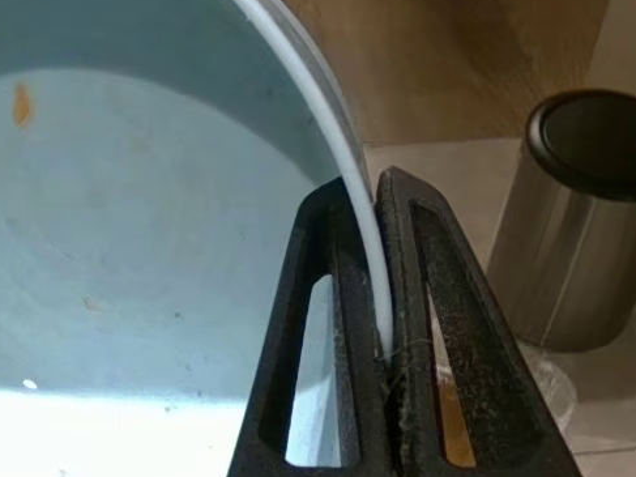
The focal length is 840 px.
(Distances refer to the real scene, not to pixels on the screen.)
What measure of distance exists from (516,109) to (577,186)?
0.634 metres

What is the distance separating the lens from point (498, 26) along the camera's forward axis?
179.3cm

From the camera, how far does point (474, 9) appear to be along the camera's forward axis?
1.836m

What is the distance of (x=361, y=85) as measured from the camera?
164.0 centimetres

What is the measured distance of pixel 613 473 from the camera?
1080 mm

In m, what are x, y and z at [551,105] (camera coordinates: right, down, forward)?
(0.304, -0.174, 1.104)

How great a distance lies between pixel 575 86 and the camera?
1.658m

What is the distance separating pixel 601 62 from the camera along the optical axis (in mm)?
1316

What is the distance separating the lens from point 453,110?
1605mm

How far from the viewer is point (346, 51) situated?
1717 mm

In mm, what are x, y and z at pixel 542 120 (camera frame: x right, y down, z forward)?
(286, -150, 1080)

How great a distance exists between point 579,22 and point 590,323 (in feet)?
2.943

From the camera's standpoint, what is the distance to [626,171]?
101.8 cm

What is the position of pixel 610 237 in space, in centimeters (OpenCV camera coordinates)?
(35.6, -0.2, 103.4)
